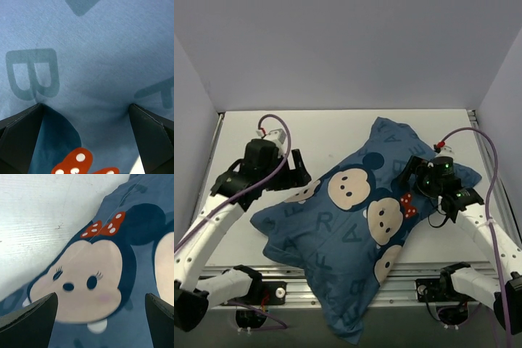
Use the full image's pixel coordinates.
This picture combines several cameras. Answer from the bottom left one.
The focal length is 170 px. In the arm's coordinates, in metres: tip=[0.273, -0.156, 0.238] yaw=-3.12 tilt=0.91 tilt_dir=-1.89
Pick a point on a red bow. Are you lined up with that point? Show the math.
Red bow: at (110, 229)
Going straight down, the gripper lands at: (79, 285)
Gap right in the image ≈ 0.053 m
Gap up in the image ≈ 0.083 m
Image right, in the arm's axes = (cos(yaw), sin(yaw)) = (cos(-3.12), sin(-3.12)) = (-1.000, -0.022)
Image up, in the arm's axes = (-sin(yaw), cos(yaw)) = (0.022, -1.000)
Move = gap right × image right + gap up × image up = 0.053 × (-1.000, -0.022) + 0.083 × (0.022, -1.000) = (-0.051, -0.084) m
Goal = tip + move = (0.273, -0.156) + (-0.051, -0.084) = (0.222, -0.240) m
Distance to move = √((-0.051)² + (-0.084)²) = 0.098 m
Lined up (within 0.02 m)? 0.098 ≥ 0.02, so no
